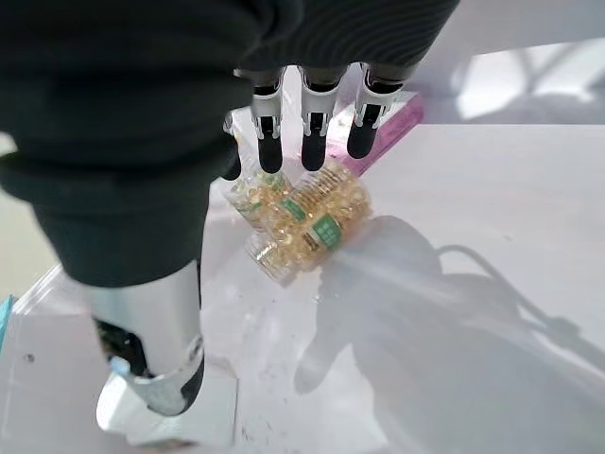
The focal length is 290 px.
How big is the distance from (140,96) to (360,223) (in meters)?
0.18

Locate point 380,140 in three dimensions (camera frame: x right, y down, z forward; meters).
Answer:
(0.074, -0.080, 0.263)

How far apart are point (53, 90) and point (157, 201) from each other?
22 mm

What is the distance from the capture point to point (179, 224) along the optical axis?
0.06 metres

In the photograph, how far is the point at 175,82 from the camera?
0.05m

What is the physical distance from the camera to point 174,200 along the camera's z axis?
0.185 feet

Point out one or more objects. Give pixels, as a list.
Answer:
- pink box (392, 124)

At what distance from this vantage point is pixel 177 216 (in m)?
0.06

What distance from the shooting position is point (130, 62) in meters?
0.04

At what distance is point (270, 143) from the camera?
0.15 m

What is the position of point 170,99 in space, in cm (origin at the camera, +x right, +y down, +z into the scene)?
(-2.1, -2.1, 4.8)

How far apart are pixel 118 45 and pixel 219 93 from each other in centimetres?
1.6

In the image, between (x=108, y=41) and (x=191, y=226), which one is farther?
(x=191, y=226)

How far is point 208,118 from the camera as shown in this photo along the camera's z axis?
0.05 metres

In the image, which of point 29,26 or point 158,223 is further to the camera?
point 158,223

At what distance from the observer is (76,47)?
0.133 feet
